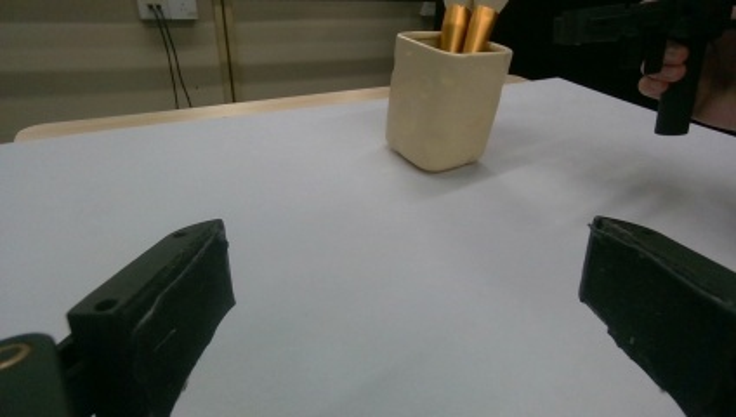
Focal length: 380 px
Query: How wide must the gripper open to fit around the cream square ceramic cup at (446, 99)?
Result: Approximately 95 mm.
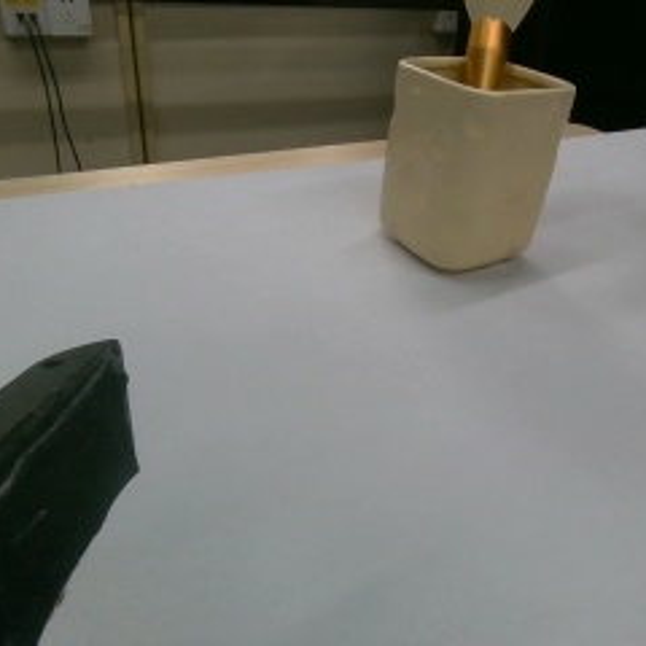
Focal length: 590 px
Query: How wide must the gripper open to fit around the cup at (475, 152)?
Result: Approximately 96 mm.
